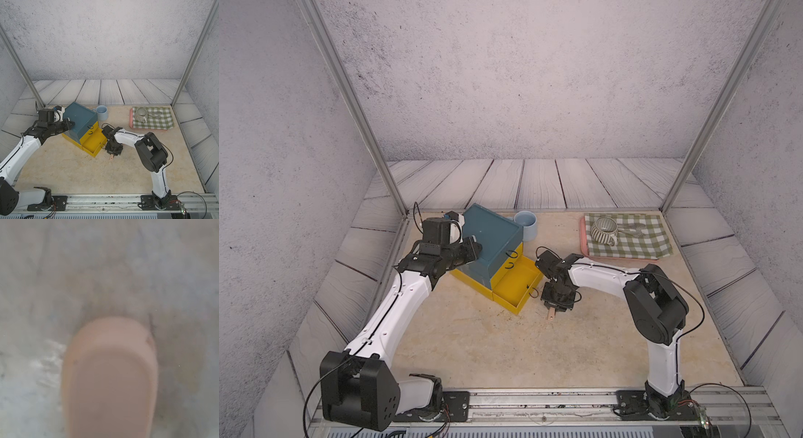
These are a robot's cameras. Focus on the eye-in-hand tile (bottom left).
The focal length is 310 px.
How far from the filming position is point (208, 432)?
88 millimetres

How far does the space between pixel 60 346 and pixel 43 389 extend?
0.015m

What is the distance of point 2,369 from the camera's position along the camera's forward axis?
86 millimetres

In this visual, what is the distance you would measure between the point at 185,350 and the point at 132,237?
0.029 m

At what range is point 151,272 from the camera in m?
0.066

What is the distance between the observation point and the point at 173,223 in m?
0.060

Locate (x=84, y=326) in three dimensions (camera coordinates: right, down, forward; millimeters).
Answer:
(-6, -1, 74)

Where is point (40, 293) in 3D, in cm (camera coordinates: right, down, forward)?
(-1.6, -0.8, 7.2)

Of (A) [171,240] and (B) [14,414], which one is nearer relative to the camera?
(A) [171,240]

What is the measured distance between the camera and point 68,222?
0.205 feet

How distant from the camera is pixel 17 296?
0.241ft

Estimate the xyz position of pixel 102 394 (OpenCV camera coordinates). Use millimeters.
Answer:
(-1, 14, 73)

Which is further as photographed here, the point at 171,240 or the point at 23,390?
the point at 23,390

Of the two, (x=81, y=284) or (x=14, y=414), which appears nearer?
(x=81, y=284)

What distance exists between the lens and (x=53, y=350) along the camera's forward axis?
80mm

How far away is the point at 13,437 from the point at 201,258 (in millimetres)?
75

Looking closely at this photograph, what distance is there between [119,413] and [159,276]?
3.2 centimetres

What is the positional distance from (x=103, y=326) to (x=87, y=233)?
2.0cm

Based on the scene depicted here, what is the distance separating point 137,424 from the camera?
0.251 feet

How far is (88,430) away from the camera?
0.078 m
